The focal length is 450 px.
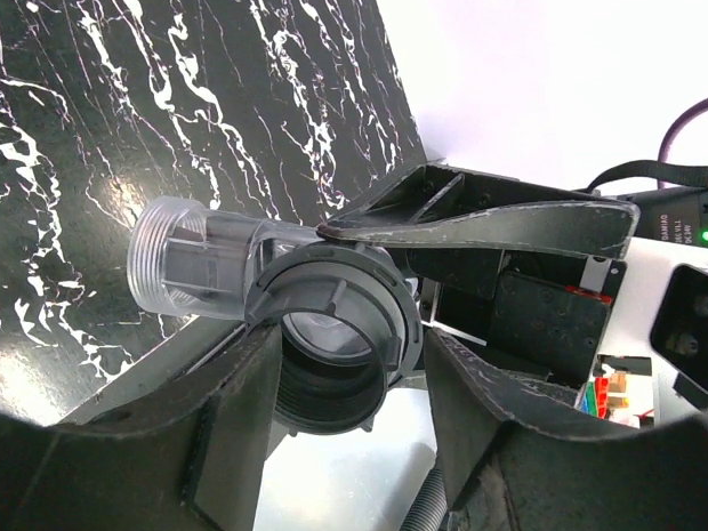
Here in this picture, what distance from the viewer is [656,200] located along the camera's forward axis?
238 millimetres

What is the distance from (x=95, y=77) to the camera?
341 millimetres

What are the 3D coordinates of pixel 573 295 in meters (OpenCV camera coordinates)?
(0.099, 0.013, 0.198)

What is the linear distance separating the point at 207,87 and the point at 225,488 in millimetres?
417

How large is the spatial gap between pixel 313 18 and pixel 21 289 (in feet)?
1.49

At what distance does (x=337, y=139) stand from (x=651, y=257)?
17.60 inches

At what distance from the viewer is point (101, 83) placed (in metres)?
0.34

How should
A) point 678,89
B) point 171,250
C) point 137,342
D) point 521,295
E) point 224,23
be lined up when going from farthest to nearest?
point 678,89 > point 224,23 > point 137,342 > point 521,295 > point 171,250

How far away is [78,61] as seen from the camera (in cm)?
33.3

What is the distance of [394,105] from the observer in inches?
27.67

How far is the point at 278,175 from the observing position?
1.603 ft

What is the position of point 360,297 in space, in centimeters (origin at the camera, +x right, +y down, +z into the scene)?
(0.2, 1.1, 14.9)

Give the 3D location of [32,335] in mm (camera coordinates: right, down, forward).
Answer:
(-215, 47, 295)

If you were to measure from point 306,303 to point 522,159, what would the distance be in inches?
27.70

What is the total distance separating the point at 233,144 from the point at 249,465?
1.288 feet

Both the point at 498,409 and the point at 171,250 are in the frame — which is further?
the point at 171,250

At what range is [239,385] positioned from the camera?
0.09 meters

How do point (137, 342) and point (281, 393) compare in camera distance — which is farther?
point (137, 342)

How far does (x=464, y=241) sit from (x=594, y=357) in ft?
0.28

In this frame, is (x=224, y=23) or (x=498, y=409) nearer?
(x=498, y=409)

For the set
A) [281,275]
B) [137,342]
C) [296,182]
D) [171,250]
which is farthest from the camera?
[296,182]

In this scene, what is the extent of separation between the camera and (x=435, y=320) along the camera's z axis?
252 millimetres

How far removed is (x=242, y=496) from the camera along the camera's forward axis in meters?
0.10
